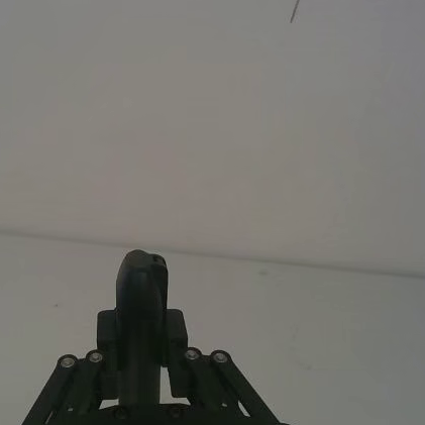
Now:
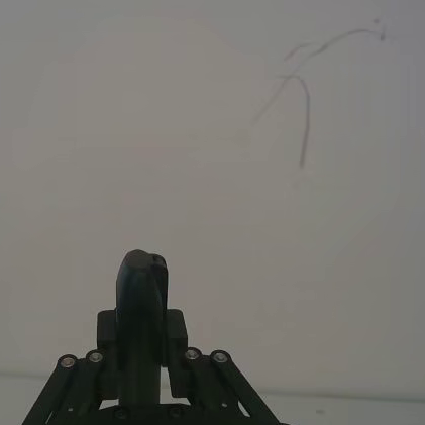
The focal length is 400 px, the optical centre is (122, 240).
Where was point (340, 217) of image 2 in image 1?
[315, 80]
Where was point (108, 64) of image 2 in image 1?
out of view
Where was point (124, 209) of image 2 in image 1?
[95, 48]
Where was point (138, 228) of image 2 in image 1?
[108, 72]
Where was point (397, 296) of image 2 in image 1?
[350, 168]
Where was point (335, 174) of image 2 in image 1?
[321, 30]
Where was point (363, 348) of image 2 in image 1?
[309, 217]
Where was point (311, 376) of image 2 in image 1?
[256, 240]
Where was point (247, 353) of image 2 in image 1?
[201, 215]
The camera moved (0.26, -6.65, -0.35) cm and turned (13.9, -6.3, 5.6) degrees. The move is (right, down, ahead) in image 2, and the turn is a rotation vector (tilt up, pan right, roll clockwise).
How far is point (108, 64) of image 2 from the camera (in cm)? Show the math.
Match in image 1: out of view, so can't triangulate
Estimated depth: about 47.4 cm
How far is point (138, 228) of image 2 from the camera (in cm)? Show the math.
Match in image 1: (108, 72)
Lens distortion: small
Corrected for the turn = (108, 72) rotated by (-13.9, 6.3, -5.6) degrees = (141, 177)
Parallax in y = 177 - 228 = -51 px
Pixels from centre = 177 - 240 = -63 px
Depth = (focal length * move down - pixels from centre * move ahead) / parallax = (400 * (-6.65) - (-63) * (-0.35)) / (-51) = (-2660 - 22.05) / (-51) = -2682.05 / (-51) = 52.6 cm
